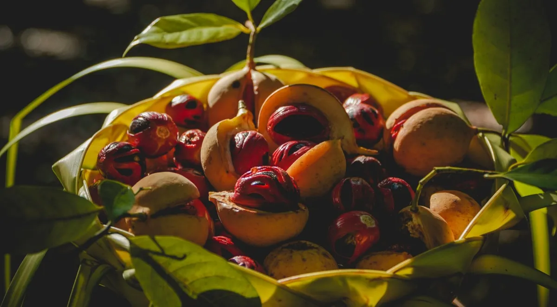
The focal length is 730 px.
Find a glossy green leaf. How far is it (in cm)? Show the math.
Pixel: (187, 30)
Edges: (134, 37), (245, 27)
Span in the image = √((245 − 134)² + (37 − 27)²) = 111 px
Physical span ≈ 8.3 cm
Distance = focal length × physical span ÷ span in the image = 730 × 8.3 ÷ 111 = 54.6 cm
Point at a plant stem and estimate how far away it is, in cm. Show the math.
Pixel: (442, 170)
Edges: (415, 190), (496, 172)
Span in the image = √((496 − 415)² + (190 − 172)²) = 83 px
Physical span ≈ 5.1 cm
Distance = focal length × physical span ÷ span in the image = 730 × 5.1 ÷ 83 = 44.9 cm
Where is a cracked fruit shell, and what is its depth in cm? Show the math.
Pixel: (258, 221)
Edges: (216, 211), (301, 231)
Span in the image = √((301 − 216)² + (231 − 211)²) = 87 px
Physical span ≈ 5.5 cm
Distance = focal length × physical span ÷ span in the image = 730 × 5.5 ÷ 87 = 46.1 cm
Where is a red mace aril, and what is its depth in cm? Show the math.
Pixel: (266, 189)
Edges: (234, 187), (299, 191)
Span in the image = √((299 − 234)² + (191 − 187)²) = 65 px
Physical span ≈ 4.1 cm
Distance = focal length × physical span ÷ span in the image = 730 × 4.1 ÷ 65 = 46.0 cm
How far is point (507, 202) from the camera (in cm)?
45.5
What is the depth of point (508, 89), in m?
0.504
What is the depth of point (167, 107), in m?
0.571
